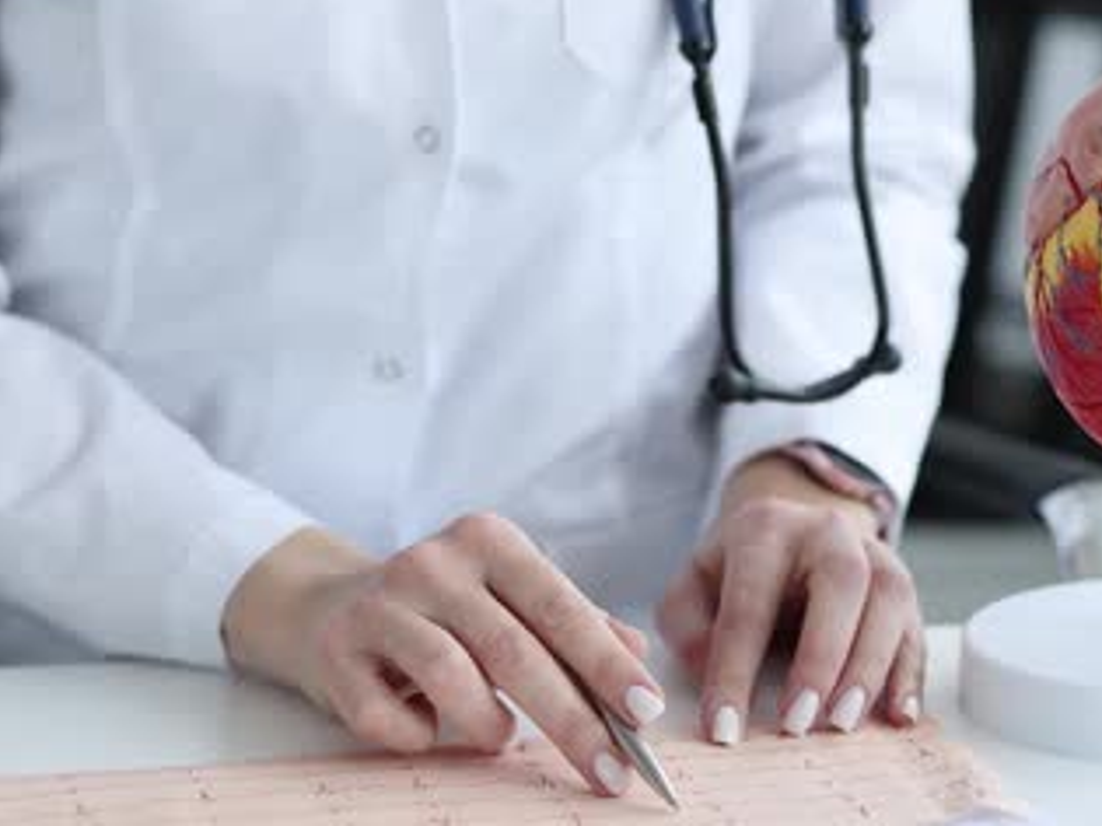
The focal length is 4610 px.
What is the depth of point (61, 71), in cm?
154.9
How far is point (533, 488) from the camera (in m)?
1.60
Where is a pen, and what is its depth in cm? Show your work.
Position in the image: (631, 743)
Opposite edges: (564, 666), (680, 806)
Size in the image = √((680 − 564)² + (806 − 666)²) = 182 px
Physical size ≈ 5.1 cm
Depth = focal length × physical size ÷ size in the image = 4610 × 5.1 ÷ 182 = 129.2 cm
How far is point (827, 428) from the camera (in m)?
1.55
